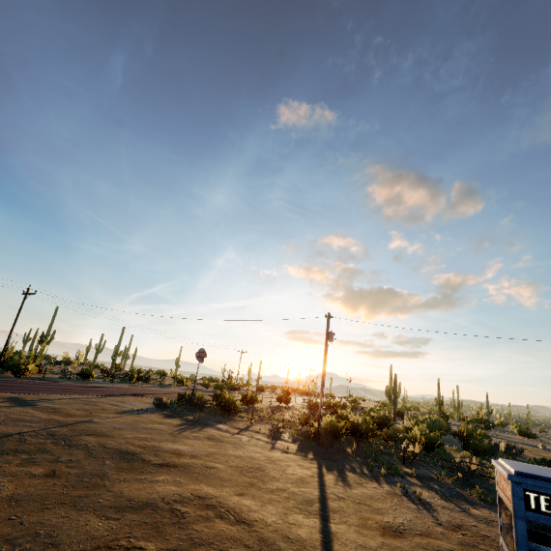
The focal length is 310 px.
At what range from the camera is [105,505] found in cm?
663

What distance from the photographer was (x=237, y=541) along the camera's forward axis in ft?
19.5

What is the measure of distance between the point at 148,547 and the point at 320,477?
25.2ft

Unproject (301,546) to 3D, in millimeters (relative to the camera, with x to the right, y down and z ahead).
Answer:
(524, 5627, 6088)

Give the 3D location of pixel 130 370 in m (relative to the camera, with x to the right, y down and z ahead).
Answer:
(-27.49, 18.62, 57.82)

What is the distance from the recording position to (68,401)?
18.4m

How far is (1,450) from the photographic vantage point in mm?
8897

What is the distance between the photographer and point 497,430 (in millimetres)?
66467

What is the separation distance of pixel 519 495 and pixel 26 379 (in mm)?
35159

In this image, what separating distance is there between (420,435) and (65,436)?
67.8ft

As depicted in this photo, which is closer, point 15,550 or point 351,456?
point 15,550

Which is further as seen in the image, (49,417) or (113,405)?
(113,405)

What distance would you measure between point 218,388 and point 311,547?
48.5 m

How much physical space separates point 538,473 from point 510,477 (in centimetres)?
34

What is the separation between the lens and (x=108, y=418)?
605 inches

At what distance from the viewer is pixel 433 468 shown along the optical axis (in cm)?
1608

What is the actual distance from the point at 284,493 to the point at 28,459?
7.46 metres

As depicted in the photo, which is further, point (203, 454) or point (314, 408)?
point (314, 408)

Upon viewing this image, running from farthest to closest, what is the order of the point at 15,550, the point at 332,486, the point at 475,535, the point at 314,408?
the point at 314,408
the point at 332,486
the point at 475,535
the point at 15,550

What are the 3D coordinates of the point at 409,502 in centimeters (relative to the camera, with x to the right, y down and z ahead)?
(447, 766, 997)

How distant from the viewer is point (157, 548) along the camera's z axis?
17.5 ft

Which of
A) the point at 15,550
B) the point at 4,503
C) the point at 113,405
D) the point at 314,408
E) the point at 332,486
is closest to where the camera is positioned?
the point at 15,550

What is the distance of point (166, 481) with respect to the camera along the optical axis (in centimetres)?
846
